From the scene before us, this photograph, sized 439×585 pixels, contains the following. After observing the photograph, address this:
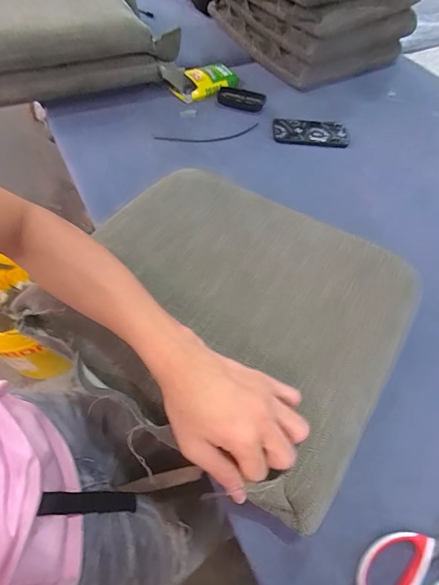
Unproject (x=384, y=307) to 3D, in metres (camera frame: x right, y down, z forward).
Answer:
(0.211, 0.020, 0.454)

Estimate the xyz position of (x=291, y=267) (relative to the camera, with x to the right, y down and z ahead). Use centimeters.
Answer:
(9.6, -3.4, 47.8)

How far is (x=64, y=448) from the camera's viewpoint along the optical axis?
458mm

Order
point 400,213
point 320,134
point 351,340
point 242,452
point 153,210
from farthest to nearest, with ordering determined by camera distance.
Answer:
1. point 320,134
2. point 400,213
3. point 153,210
4. point 351,340
5. point 242,452

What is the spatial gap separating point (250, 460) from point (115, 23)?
815mm

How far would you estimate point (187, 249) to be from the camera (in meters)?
0.492

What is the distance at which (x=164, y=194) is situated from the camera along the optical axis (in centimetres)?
55.0

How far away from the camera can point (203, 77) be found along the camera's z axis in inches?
31.60

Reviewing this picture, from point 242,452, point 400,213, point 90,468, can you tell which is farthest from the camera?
point 400,213

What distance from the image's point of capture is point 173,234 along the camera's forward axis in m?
0.508

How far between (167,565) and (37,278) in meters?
0.413

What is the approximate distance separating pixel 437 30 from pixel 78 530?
1951mm

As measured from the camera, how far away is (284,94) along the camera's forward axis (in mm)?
873

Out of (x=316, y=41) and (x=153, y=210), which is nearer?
(x=153, y=210)

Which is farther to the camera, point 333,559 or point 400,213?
point 400,213

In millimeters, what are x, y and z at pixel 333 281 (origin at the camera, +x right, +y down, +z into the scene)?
(148, -14, 461)

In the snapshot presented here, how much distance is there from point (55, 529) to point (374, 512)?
0.354 metres

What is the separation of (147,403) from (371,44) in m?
0.969

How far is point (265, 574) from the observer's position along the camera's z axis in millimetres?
364

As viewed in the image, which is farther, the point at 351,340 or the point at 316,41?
the point at 316,41

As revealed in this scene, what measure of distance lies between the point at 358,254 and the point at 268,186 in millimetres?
301

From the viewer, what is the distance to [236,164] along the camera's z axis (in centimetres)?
73.4

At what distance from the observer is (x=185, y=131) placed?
29.17 inches
